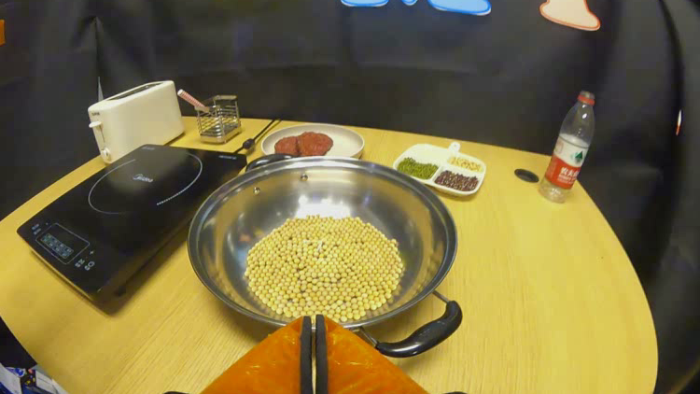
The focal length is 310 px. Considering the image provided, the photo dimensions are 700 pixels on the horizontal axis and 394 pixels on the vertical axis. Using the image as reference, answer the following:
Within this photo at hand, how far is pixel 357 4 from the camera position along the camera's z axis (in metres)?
0.578

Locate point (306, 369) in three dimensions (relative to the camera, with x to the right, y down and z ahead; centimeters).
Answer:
(-1.4, 7.3, 9.4)

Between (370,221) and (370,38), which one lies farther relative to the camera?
(370,38)

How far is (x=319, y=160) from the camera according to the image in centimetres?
38.0

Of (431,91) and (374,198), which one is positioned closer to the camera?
(374,198)

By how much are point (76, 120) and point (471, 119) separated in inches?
51.47

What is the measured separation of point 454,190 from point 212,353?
16.65 inches

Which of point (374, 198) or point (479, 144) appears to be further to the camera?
point (479, 144)

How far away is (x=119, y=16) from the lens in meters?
0.567

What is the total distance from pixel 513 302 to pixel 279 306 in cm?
25.6

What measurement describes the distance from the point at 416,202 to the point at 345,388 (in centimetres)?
27.2

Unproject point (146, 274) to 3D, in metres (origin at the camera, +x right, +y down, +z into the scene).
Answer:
(-0.235, 0.104, 0.280)

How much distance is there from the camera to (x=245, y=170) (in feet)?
1.428

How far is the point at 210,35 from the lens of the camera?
2.216 feet

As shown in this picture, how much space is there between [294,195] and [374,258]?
0.138 meters

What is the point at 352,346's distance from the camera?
114 mm

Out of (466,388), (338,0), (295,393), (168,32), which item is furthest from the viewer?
(168,32)

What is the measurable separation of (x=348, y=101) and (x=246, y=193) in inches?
19.49

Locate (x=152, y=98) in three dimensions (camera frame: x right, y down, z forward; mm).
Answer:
(-441, -258, 538)

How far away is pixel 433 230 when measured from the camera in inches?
11.91

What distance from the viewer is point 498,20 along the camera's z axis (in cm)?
52.3

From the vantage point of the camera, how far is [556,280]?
1.011 ft

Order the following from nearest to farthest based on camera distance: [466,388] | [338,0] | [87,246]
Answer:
1. [466,388]
2. [87,246]
3. [338,0]
